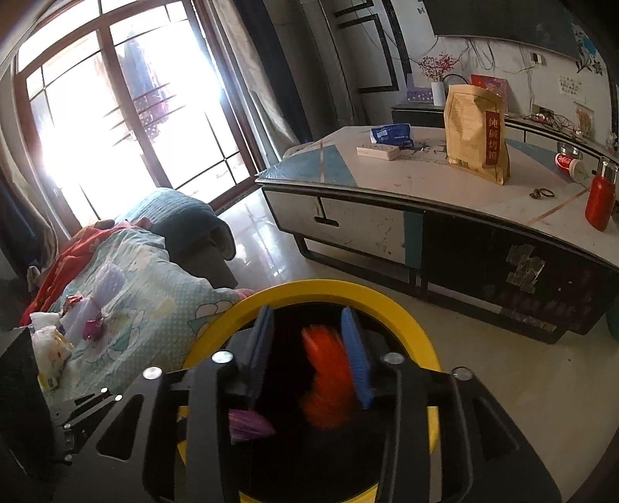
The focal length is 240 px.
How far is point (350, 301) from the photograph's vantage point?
255 millimetres

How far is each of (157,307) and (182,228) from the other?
64.8cm

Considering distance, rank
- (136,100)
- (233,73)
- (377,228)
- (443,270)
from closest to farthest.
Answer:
(443,270)
(377,228)
(136,100)
(233,73)

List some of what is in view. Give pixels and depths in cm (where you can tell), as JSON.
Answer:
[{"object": "crumpled white wrapper", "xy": [50, 348]}, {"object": "patterned bedspread", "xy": [155, 294], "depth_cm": 26.3}, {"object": "magenta wrapper", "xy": [94, 328]}, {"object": "tan paper bag", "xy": [476, 132], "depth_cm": 41.9}, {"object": "tipped red can", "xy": [567, 161]}, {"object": "red bottle", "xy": [600, 205]}]

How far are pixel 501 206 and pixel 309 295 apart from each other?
478mm

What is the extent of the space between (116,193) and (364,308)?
192.7 cm

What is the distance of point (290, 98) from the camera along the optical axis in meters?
1.71

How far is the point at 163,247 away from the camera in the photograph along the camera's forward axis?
20.16 inches

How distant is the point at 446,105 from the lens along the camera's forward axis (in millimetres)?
474

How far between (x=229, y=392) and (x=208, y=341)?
22.6 centimetres

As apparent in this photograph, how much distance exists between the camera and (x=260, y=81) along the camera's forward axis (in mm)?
1440

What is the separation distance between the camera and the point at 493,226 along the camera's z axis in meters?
0.39

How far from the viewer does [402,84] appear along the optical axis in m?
1.60

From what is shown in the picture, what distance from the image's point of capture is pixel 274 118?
1683mm

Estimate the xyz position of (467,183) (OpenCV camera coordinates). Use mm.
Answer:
(413, -184, 493)

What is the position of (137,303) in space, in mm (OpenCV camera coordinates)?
(-235, 67, 260)

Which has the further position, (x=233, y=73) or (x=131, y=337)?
(x=233, y=73)

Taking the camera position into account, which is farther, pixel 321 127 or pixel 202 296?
pixel 321 127
